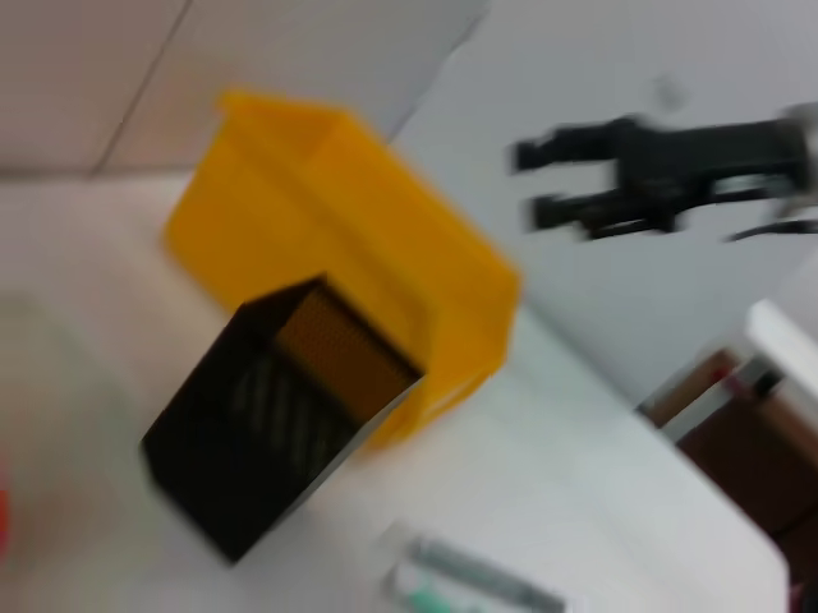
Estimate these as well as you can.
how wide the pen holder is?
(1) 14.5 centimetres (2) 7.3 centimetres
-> 2
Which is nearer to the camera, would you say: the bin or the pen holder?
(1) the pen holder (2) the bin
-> 1
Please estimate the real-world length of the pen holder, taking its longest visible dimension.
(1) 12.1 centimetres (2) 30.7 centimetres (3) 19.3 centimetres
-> 1
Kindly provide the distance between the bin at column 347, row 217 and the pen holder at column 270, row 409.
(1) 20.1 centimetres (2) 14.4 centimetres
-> 2
